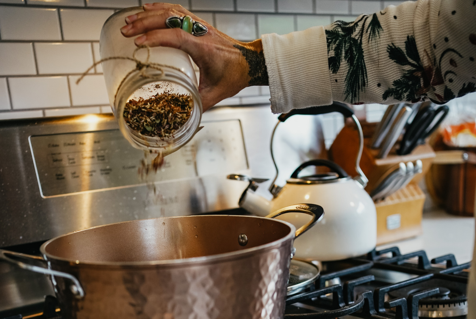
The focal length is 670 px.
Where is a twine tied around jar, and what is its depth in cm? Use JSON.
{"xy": [138, 67], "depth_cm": 67.7}
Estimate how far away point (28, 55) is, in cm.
97.0
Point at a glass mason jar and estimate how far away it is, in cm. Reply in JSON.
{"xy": [146, 81], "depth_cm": 67.5}
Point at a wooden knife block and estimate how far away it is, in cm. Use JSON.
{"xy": [369, 160], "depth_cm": 115.0}
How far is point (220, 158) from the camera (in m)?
1.099
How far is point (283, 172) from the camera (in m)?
1.166
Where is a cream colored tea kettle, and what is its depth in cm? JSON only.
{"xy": [326, 193], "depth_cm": 93.6}
